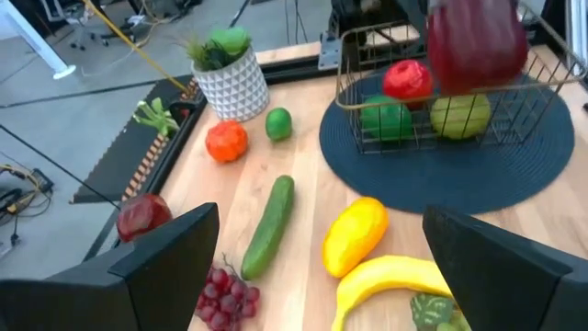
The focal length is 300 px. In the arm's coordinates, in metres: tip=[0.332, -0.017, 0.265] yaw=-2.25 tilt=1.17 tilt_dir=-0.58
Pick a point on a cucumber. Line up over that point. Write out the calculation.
Cucumber: at (264, 245)
Spot straight below the gripper: below the image
Offset right in the image ~ -0.108 m
Offset up in the image ~ 0.145 m
Image right, in the arm's axes = (cos(yaw), sin(yaw)) = (cos(-2.25), sin(-2.25)) = (-0.628, -0.778)
Image up, in the arm's axes = (-sin(yaw), cos(yaw)) = (0.778, -0.628)
Move = offset right * image right + offset up * image up = -0.108 * (-0.628, -0.778) + 0.145 * (0.778, -0.628) = (0.181, -0.007) m
New position = tip + move = (0.332, -0.017) + (0.181, -0.007) = (0.513, -0.024) m
Distance to move = sqrt(0.181**2 + (-0.007)**2) = 0.181 m
Lined up already (within 0.02 m)? 0.181 >= 0.02, so no
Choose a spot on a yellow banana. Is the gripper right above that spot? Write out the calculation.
Yellow banana: at (390, 271)
Spot straight below the gripper: below the image
Offset right in the image ~ 0.042 m
Offset up in the image ~ 0.092 m
Image right, in the arm's axes = (cos(yaw), sin(yaw)) = (cos(-2.25), sin(-2.25)) = (-0.628, -0.778)
Image up, in the arm's axes = (-sin(yaw), cos(yaw)) = (0.778, -0.628)
Move = offset right * image right + offset up * image up = 0.042 * (-0.628, -0.778) + 0.092 * (0.778, -0.628) = (0.045, -0.090) m
New position = tip + move = (0.332, -0.017) + (0.045, -0.090) = (0.377, -0.107) m
Distance to move = sqrt(0.045**2 + (-0.090)**2) = 0.101 m
Lined up (within 0.02 m)? 0.101 >= 0.02, so no
